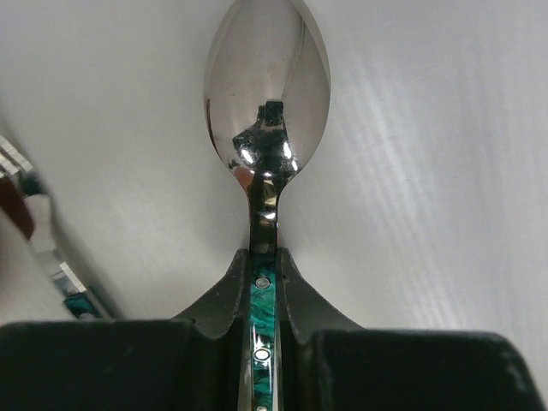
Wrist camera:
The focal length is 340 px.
what is distance of pixel (234, 25) to the camera
A: 104 mm
B: 156 mm
A
If you measured straight from pixel (393, 197) to pixel (234, 25) with a ruler, what would you get?
A: 87 mm
B: 45 mm
A
How far is it from pixel (378, 68) over to pixel (295, 315)?
A: 288 mm
B: 159 mm
C: 519 mm
D: 88 mm
D
